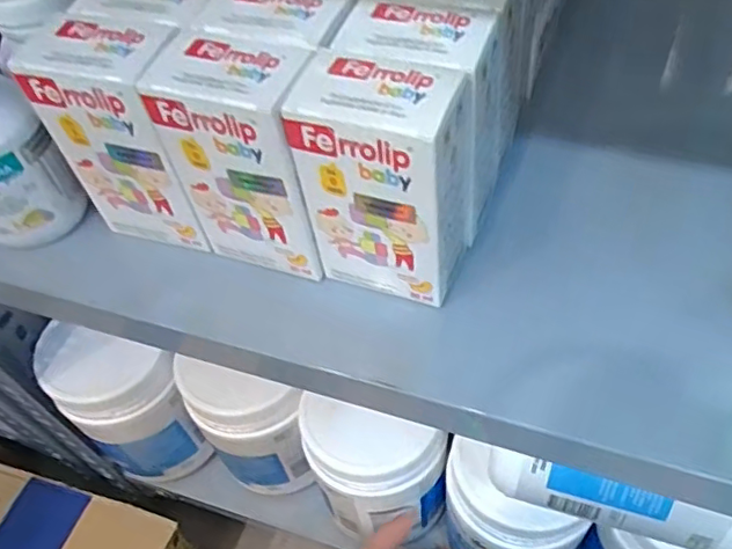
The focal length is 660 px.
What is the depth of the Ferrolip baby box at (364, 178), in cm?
26.3
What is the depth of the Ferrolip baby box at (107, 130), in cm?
29.2
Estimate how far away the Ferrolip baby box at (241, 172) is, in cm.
27.5
